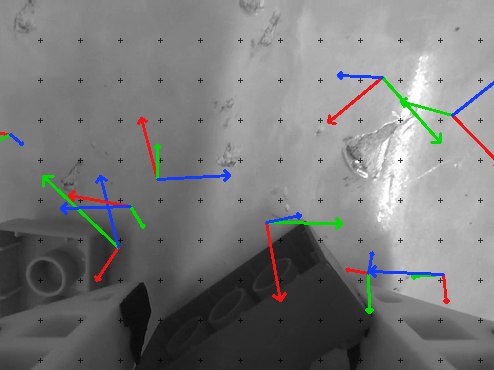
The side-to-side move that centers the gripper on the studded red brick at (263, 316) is 4 millimetres to the right.
